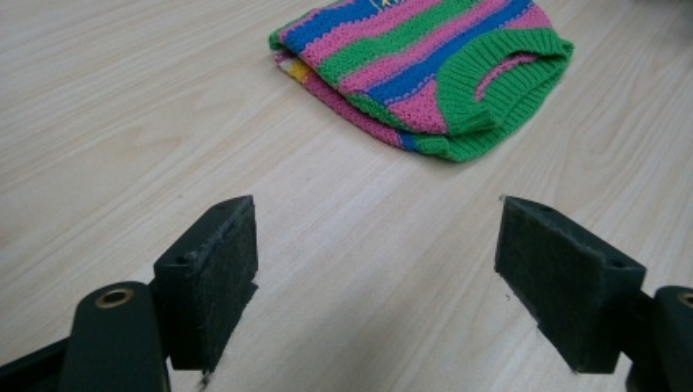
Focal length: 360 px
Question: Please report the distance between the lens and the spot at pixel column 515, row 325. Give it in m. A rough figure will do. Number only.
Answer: 0.14

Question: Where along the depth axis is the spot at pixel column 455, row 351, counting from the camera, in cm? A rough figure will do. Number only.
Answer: 13

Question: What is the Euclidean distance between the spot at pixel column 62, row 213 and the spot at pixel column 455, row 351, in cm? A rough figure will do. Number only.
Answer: 18

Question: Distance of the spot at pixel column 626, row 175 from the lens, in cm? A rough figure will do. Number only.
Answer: 18

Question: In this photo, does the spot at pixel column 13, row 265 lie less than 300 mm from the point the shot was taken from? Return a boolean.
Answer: True

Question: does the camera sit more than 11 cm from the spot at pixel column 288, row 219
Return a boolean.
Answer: True

